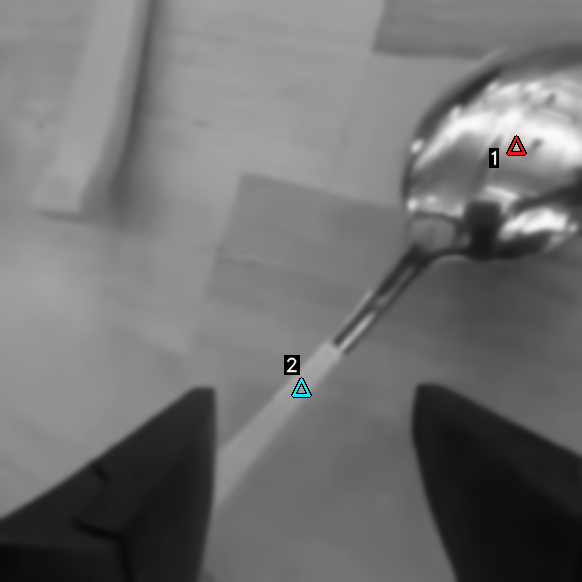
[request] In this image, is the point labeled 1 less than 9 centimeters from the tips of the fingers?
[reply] yes
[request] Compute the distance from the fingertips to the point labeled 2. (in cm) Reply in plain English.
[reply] Something like 1.1 centimeters.
